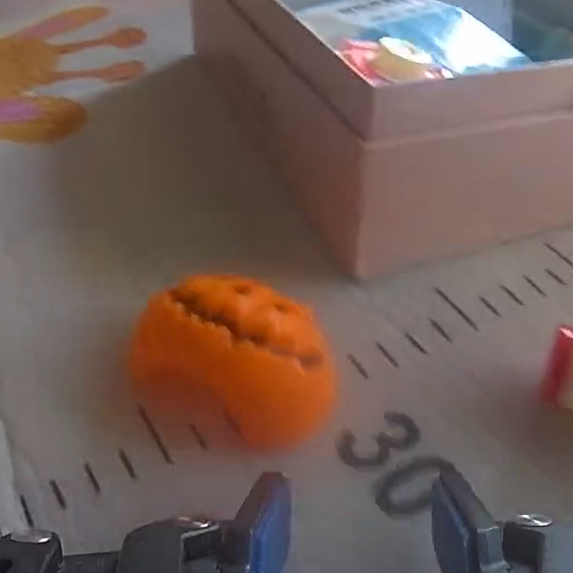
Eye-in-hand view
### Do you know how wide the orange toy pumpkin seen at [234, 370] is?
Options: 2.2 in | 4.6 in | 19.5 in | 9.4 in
2.2 in

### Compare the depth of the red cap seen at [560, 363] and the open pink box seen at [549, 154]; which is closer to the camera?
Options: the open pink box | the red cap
the red cap

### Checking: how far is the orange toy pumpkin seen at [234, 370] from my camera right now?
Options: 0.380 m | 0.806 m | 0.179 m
0.179 m

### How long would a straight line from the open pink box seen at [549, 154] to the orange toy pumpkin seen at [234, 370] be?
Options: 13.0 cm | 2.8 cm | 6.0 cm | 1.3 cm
13.0 cm

